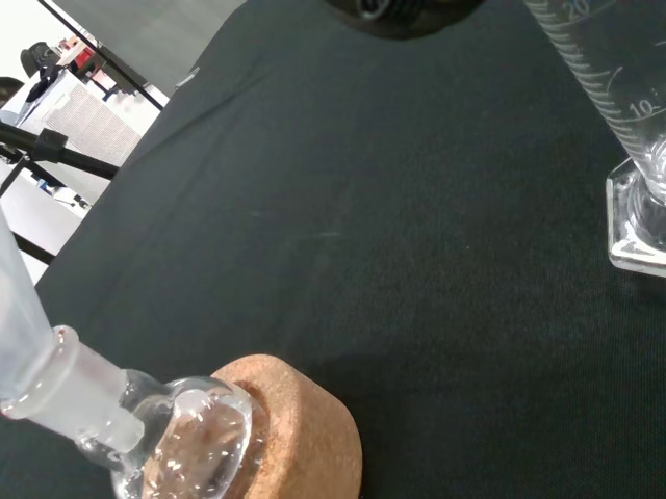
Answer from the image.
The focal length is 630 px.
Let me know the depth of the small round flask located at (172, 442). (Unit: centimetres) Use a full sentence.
The small round flask located at (172, 442) appears at a camera distance of 18.6 cm.
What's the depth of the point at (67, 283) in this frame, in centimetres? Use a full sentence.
From the viewpoint of this photo, the point at (67, 283) is 59.2 cm away.
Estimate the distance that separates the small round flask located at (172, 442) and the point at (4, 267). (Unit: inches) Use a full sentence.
The distance of the small round flask located at (172, 442) from the point at (4, 267) is about 2.7 in.
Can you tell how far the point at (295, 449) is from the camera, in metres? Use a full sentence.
Relative to the camera, the point at (295, 449) sits at a depth of 0.180 m.
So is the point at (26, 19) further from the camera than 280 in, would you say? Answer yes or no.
No
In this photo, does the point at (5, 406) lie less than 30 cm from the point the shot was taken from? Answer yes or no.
Yes
